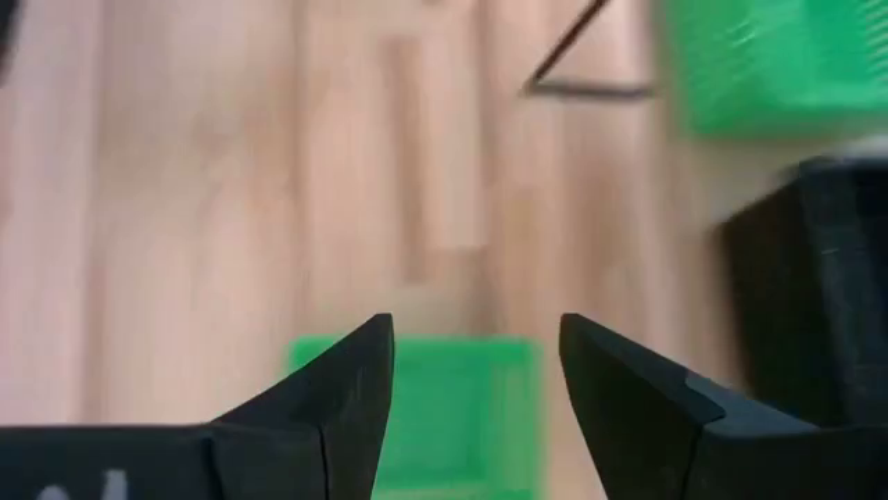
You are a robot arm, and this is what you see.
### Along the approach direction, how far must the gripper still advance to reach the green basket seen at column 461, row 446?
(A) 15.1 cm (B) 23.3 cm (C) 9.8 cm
A

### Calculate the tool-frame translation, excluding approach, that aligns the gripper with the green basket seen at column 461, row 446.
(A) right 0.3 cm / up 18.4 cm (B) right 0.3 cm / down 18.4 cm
B

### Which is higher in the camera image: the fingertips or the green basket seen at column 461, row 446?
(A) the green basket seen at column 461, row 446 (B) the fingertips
B

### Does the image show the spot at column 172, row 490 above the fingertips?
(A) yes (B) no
B

